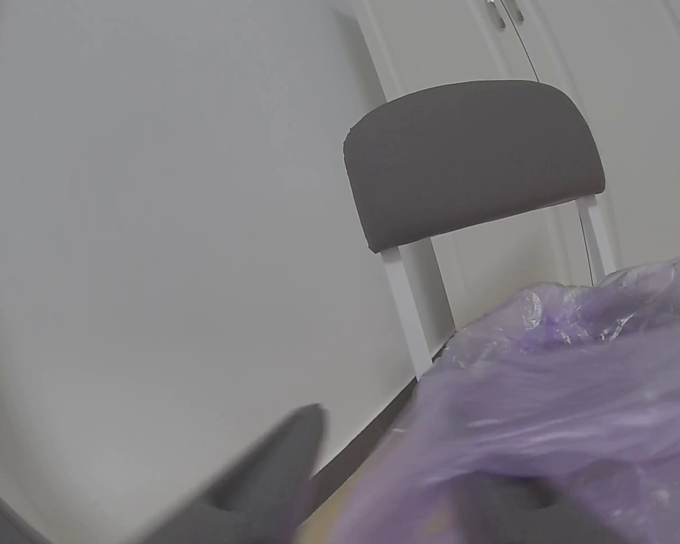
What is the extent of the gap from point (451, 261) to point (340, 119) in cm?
61.5

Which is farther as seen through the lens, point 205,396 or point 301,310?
point 301,310

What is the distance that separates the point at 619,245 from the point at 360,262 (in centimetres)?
69.7

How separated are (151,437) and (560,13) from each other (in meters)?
1.20

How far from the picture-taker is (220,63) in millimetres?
668

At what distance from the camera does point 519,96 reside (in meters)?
0.34

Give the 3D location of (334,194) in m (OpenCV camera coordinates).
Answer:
(-0.020, -0.235, 0.877)

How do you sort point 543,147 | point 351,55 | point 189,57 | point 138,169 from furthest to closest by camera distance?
point 351,55 > point 189,57 > point 138,169 > point 543,147

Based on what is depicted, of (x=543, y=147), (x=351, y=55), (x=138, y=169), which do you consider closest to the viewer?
(x=543, y=147)

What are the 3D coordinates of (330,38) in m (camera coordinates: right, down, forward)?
(-0.064, -0.930, 0.979)

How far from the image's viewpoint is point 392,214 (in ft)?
1.15

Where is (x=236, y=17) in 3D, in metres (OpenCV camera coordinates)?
(-0.346, -0.777, 0.708)

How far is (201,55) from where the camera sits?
24.90 inches

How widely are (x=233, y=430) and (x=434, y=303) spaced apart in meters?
0.78

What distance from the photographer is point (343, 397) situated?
2.586ft

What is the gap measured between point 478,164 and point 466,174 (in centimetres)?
2.3

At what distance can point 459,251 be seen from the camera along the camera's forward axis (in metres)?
0.75

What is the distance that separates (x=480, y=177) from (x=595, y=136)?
1.277 feet

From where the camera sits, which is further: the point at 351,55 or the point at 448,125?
the point at 351,55

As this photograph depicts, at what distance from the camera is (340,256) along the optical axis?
2.821ft

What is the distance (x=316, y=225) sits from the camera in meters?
0.82

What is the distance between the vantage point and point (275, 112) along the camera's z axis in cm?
77.5

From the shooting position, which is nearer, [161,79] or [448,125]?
[448,125]
